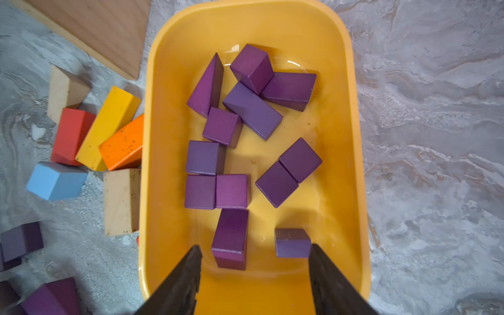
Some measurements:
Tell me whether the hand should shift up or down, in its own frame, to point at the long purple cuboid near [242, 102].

Up.

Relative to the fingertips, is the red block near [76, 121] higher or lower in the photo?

Higher.

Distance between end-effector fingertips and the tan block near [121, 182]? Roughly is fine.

16 cm.

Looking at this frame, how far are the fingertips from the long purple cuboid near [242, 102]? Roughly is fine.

14 cm.

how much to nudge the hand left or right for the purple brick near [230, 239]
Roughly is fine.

2 cm to the left.

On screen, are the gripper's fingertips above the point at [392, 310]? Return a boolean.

True.

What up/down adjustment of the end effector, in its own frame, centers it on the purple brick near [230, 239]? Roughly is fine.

5 cm down.

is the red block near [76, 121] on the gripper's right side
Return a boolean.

False

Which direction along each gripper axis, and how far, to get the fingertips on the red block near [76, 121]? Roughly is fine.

21 cm to the left, 3 cm up, 13 cm forward.

